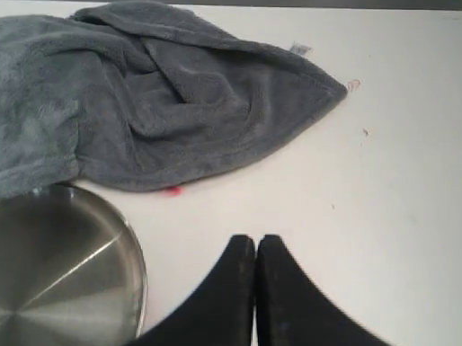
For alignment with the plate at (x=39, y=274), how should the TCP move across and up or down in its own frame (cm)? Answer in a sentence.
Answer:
The alignment correction needed for the plate at (x=39, y=274) in the gripper's own frame is 20.5 cm left and 18.0 cm down.
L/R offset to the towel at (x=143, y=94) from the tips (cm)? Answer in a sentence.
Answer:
The left/right displacement of the towel at (x=143, y=94) relative to the tool tip is 12.4 cm left.
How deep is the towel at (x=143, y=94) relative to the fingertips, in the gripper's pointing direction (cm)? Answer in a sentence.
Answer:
The gripper's remaining advance to be level with the towel at (x=143, y=94) is 42.9 cm.
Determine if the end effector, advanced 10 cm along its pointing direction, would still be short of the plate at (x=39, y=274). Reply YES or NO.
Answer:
YES.
